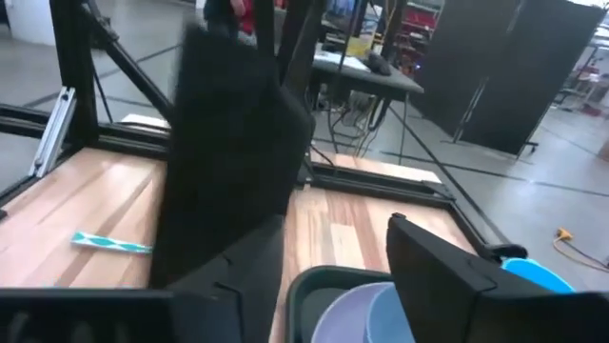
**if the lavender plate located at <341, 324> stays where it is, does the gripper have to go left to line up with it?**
no

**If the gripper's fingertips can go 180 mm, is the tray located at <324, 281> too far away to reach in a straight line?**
yes

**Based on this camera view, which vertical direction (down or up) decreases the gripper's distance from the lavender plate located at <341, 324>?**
down

